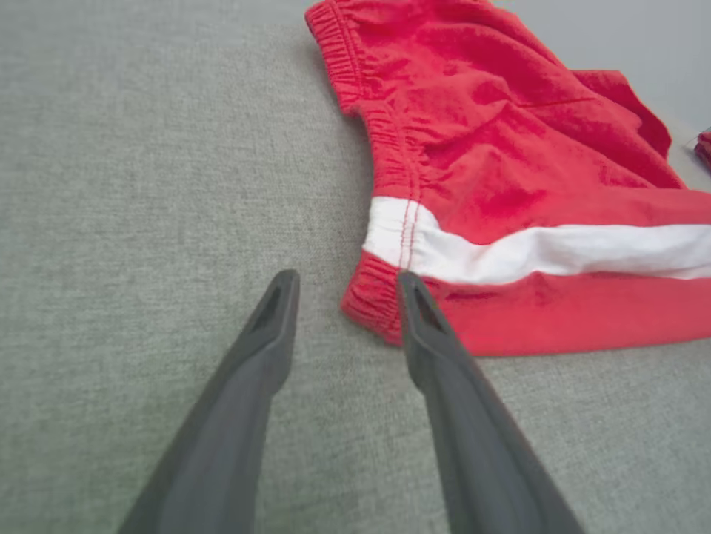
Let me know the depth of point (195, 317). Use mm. 116 mm
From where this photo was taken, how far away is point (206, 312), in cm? 11.8 cm
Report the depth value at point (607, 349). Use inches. 6.6 in
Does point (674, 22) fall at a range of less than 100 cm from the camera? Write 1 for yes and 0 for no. 1
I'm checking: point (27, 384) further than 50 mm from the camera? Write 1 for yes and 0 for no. 1
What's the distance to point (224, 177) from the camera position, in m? 0.145 m
